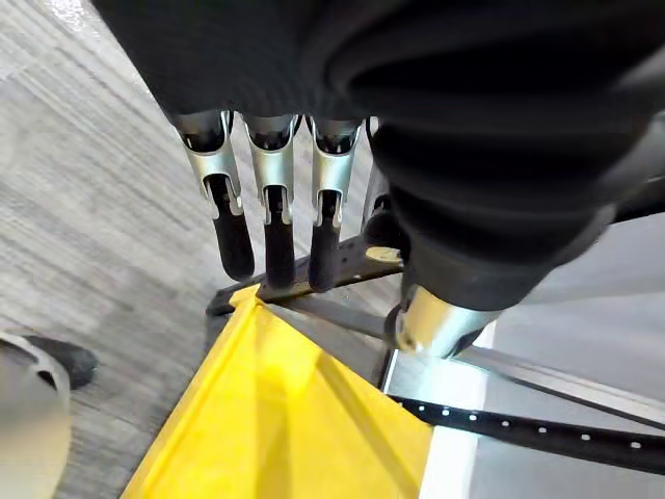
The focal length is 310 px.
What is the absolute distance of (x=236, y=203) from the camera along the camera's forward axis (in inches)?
5.02

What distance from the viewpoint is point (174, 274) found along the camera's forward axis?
1.930 feet

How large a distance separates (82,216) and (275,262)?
0.541 meters

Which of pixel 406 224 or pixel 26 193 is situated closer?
pixel 406 224

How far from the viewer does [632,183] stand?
6.0 cm

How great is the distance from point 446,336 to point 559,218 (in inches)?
2.76

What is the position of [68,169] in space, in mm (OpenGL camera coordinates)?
(-447, 150, -518)

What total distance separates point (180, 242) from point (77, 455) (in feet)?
1.187

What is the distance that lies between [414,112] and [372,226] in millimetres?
70

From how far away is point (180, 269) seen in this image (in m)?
0.597

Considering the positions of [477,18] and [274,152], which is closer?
[477,18]

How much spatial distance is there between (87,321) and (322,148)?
0.559 m

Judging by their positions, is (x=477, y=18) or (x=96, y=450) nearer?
(x=477, y=18)

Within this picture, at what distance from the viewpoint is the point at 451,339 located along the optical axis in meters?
0.124

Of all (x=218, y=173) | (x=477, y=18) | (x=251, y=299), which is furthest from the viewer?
(x=251, y=299)

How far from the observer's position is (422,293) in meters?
0.114

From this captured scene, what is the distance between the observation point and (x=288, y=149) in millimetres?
125

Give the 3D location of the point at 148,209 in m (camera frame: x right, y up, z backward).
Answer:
(-0.354, 0.095, -0.583)

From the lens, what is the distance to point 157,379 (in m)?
0.542

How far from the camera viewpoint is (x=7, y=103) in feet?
1.583

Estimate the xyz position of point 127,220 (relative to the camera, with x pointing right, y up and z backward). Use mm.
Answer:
(-375, 71, -558)

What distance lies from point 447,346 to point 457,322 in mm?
19

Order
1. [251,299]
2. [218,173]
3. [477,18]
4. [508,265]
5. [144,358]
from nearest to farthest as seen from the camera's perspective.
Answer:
1. [477,18]
2. [508,265]
3. [218,173]
4. [251,299]
5. [144,358]
